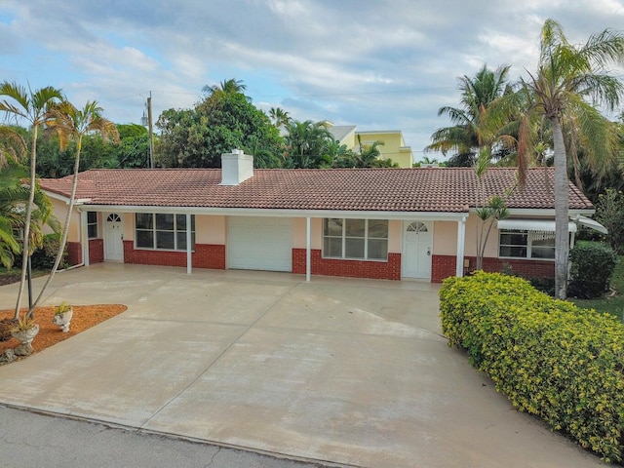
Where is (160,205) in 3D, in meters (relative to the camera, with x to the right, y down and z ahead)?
(-4.97, -0.94, 15.01)

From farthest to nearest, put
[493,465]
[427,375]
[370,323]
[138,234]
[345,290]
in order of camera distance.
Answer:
[138,234] > [345,290] > [370,323] > [427,375] > [493,465]

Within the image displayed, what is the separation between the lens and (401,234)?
14180 millimetres

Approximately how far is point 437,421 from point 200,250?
1211cm

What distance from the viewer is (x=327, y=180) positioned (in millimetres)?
16719

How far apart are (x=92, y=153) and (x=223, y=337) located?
29.9 m

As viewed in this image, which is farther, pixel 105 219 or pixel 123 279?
pixel 105 219

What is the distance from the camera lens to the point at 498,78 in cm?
2806

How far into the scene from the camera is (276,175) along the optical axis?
18.1 m

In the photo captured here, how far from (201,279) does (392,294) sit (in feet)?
19.3

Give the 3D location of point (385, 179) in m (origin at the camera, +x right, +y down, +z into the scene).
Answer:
(2.63, -1.93, 16.34)

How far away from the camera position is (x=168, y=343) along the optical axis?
27.0 feet

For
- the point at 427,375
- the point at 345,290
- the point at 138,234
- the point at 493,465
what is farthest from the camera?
the point at 138,234

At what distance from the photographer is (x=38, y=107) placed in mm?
7883

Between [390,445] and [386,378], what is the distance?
1.82 metres

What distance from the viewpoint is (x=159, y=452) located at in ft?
15.8

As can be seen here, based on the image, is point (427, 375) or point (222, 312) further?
point (222, 312)

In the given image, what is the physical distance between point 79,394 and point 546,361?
5939mm

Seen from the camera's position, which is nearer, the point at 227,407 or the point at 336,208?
the point at 227,407

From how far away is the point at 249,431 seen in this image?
5.24 meters

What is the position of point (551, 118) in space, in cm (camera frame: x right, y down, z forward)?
(524, -253, 1003)

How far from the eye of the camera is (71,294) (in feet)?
39.6

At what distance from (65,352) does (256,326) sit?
3.44 m
